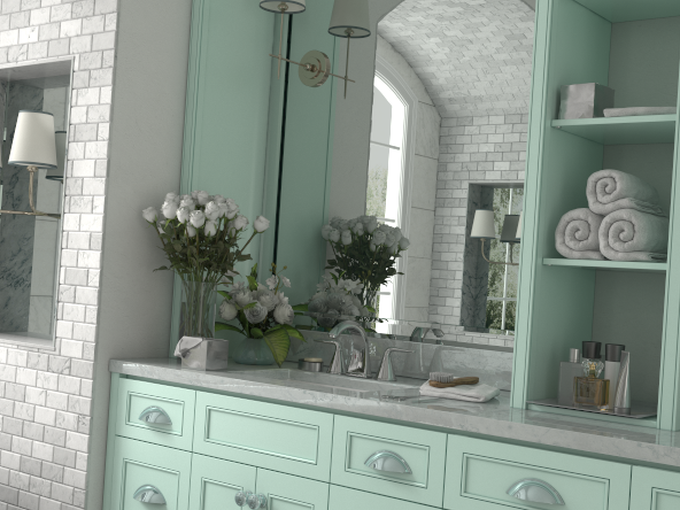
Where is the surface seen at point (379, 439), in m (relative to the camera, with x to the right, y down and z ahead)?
(0.12, 0.54, 2.98)

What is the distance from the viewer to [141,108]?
382 centimetres

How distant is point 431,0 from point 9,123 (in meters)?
1.89

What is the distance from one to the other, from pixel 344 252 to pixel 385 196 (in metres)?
0.28

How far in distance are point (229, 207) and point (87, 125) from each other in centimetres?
62

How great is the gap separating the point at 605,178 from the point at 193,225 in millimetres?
1442

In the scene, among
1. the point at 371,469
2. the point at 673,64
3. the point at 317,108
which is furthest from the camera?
the point at 317,108

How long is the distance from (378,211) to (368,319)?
417 mm

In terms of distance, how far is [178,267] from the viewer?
365cm

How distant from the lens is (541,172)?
303 cm

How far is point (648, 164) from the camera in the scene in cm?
328

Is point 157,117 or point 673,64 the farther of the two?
point 157,117

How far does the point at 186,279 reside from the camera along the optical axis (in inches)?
155

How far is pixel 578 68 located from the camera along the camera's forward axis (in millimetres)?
3201

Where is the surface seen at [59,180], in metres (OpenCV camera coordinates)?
(-1.15, -0.30, 4.16)

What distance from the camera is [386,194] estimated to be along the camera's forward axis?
390cm

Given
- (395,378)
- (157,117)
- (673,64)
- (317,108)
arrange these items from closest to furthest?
(673,64) < (395,378) < (157,117) < (317,108)

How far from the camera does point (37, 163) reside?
12.6 feet

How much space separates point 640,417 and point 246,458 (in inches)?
49.5

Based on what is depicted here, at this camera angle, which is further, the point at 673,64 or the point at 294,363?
the point at 294,363

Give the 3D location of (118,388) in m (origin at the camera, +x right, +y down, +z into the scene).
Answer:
(-0.81, 0.49, 3.70)

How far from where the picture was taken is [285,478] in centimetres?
319

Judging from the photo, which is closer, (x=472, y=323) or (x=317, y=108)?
(x=472, y=323)
